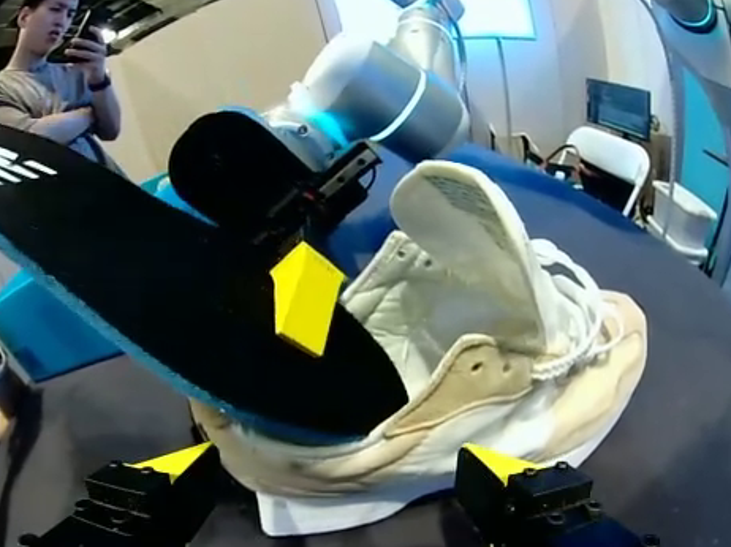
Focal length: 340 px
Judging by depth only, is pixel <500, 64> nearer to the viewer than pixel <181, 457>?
No
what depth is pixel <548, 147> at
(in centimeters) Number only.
210.2
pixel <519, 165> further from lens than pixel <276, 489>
Yes
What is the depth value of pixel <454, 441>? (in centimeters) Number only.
11.3
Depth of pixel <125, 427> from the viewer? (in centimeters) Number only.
22.2
